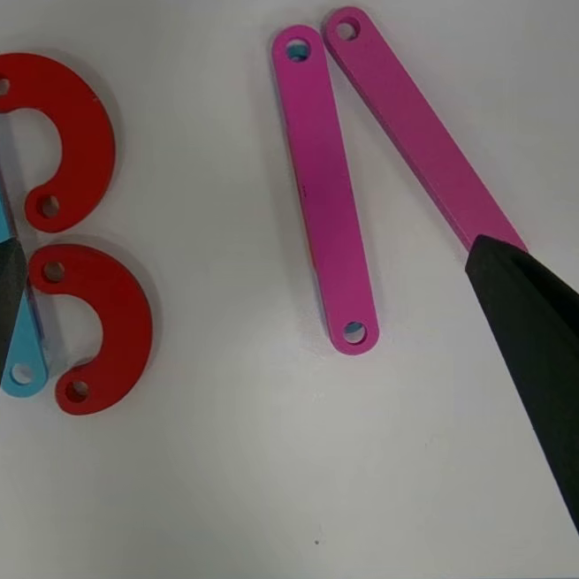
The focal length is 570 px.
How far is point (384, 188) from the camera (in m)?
0.23
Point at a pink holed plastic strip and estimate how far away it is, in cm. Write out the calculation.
Location: (297, 47)
Edges: (292, 26), (357, 354)
Size in pixels = √((357 − 292)² + (354 − 26)²) = 334 px
Actual size ≈ 13.2 cm
Distance from the camera = focal length × actual size ÷ size in pixels = 570 × 13.2 ÷ 334 = 22.5 cm
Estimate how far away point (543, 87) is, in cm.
22.9
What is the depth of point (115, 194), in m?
0.24
